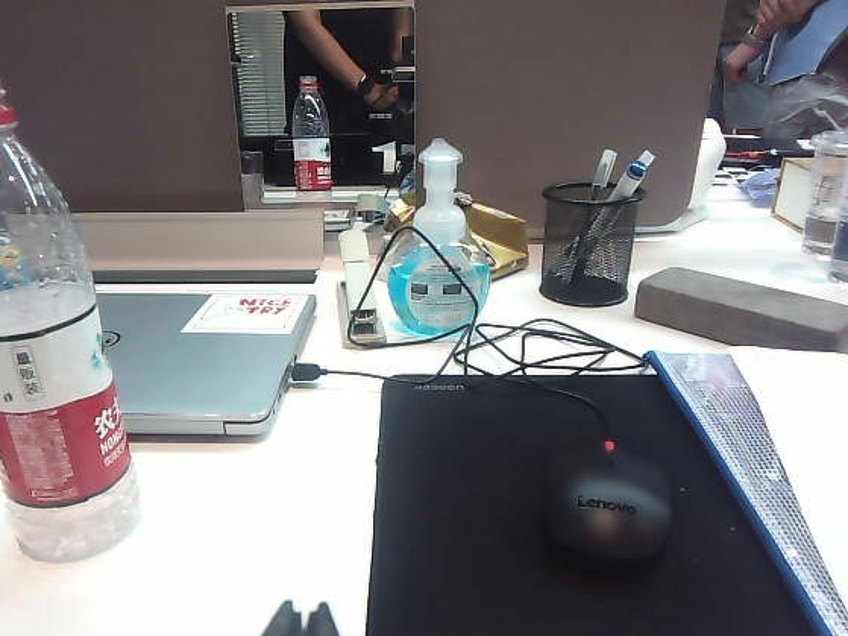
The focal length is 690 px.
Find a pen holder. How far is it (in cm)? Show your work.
Pixel: (590, 245)
Opposite edges: (588, 306), (593, 198)
Size in pixels = sqrt((593 - 588)^2 + (306 - 198)^2) = 108 px
Real size ≈ 10.0 cm
Depth = focal length * real size / size in pixels = 690 * 10.0 / 108 = 63.9 cm
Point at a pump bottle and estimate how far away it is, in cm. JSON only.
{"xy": [439, 273], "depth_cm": 56.8}
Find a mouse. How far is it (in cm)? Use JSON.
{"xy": [606, 506], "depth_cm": 33.4}
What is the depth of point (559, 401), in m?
0.482
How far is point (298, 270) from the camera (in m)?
0.765
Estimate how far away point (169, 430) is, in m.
0.449
